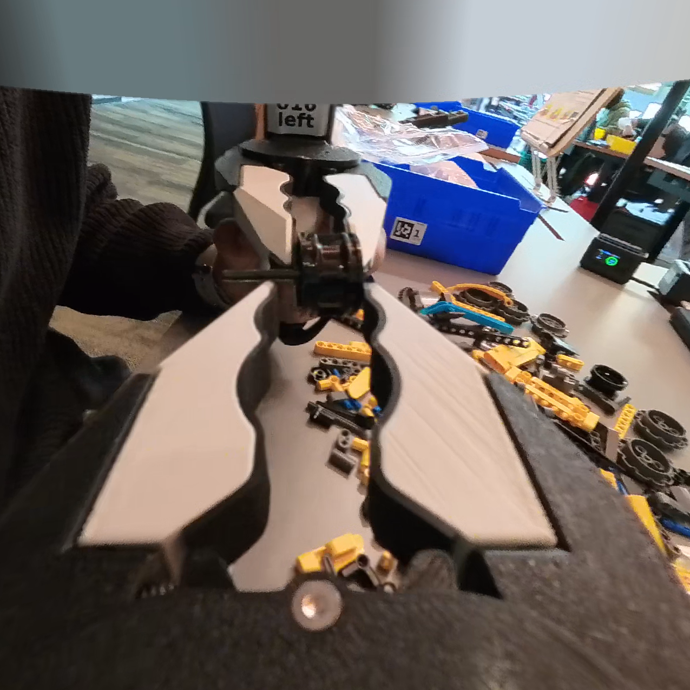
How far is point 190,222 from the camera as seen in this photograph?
0.37 meters

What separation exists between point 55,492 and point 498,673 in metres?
0.07

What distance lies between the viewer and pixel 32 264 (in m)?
0.24

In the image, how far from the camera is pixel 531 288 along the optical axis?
58.5 cm

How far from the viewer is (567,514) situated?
0.228ft

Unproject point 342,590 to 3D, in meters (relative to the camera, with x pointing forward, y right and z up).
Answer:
(0.055, 0.000, -0.030)

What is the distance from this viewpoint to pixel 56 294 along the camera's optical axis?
26.6 centimetres

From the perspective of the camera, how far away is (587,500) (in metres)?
0.07

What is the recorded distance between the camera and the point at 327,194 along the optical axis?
22.1cm

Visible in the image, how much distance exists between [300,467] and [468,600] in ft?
0.70

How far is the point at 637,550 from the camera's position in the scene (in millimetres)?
65

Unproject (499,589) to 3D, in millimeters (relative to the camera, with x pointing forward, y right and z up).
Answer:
(61, 21, -33)

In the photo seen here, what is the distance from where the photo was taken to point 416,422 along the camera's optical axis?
0.08 meters

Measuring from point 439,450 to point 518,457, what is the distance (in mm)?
14

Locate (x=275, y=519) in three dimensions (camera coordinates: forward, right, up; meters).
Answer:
(0.228, -0.037, -0.090)

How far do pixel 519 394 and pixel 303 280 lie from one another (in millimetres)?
81
